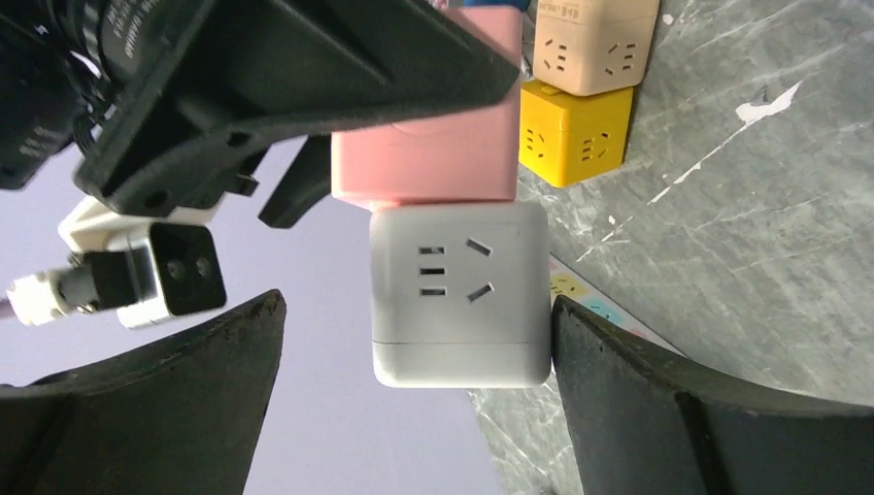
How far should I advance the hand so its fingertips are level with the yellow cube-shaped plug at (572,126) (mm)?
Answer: 164 millimeters
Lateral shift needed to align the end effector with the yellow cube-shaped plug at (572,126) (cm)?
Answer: 9.3 centimeters to the right
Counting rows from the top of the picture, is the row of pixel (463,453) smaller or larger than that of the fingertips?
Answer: larger
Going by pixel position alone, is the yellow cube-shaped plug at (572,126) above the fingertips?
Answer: yes
